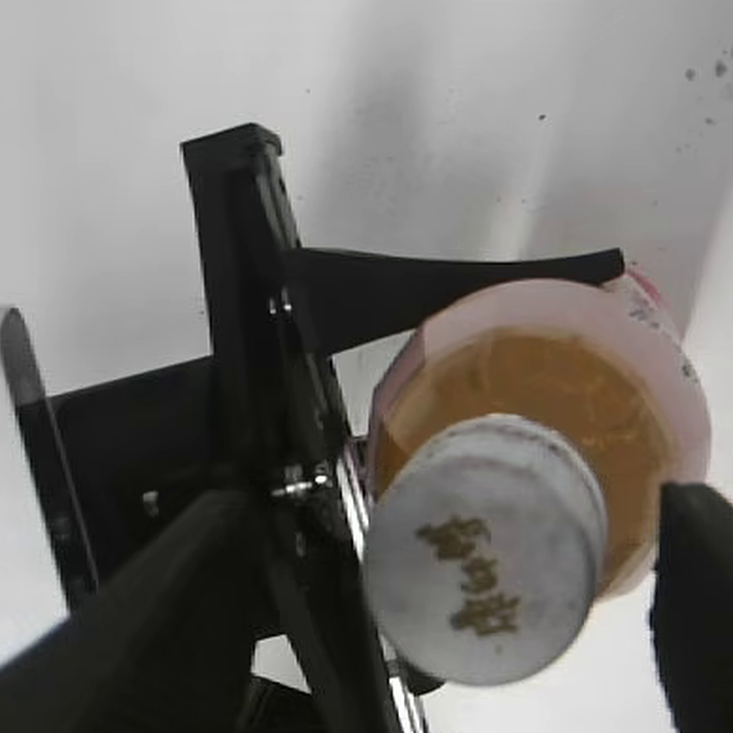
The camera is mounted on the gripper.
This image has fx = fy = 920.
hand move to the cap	right: 3 millimetres, up: 13 millimetres, back: 12 millimetres
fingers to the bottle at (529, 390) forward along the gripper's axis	27 millimetres
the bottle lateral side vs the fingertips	right
